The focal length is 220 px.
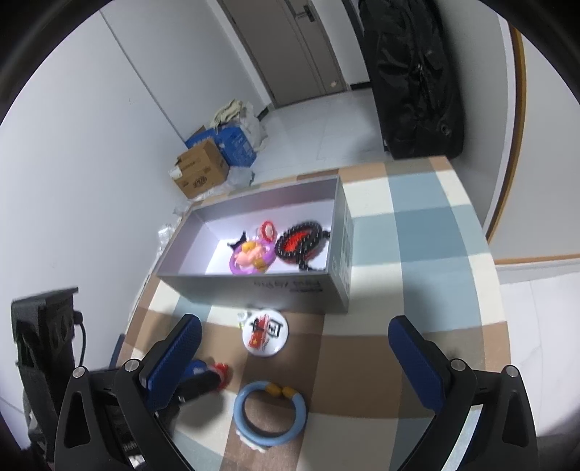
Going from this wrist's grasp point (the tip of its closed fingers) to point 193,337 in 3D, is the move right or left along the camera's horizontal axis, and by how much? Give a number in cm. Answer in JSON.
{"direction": "left", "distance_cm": 4.9}

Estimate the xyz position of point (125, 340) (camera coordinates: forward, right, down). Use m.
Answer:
(0.240, -0.253, 0.132)

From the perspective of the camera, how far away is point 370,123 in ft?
3.97

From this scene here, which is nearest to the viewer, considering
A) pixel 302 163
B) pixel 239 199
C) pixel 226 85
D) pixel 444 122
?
pixel 239 199

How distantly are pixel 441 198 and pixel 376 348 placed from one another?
166mm

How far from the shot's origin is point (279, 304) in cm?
17.4

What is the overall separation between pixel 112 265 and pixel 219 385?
982mm

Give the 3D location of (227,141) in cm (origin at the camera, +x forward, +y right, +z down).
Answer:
(113.6, -39.7, -64.0)

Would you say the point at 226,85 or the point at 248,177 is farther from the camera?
the point at 226,85

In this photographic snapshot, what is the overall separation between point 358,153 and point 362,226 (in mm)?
982

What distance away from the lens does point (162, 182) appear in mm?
1017

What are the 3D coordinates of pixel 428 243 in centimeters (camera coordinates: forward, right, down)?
(17.3, 11.7, -0.8)

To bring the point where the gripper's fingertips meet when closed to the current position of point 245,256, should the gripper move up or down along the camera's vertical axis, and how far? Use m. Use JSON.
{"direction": "up", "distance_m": 0.032}

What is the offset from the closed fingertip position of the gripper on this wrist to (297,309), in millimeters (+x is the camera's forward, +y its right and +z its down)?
(46, 0, 10)

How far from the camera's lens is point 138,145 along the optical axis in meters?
0.85

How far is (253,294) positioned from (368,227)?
4.94 inches

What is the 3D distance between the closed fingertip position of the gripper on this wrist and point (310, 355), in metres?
0.05

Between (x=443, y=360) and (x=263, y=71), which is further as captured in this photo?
(x=263, y=71)

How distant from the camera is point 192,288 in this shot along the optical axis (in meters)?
0.19

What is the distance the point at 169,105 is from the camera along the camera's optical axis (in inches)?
39.14

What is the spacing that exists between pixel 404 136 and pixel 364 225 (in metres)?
0.29

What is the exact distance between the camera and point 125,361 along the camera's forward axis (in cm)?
21.7

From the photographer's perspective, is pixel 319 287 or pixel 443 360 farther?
pixel 319 287

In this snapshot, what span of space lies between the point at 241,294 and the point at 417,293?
13.9 centimetres

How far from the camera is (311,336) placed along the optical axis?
0.17m

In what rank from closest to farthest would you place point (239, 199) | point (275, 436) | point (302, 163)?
point (275, 436), point (239, 199), point (302, 163)

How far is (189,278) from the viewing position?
174 millimetres
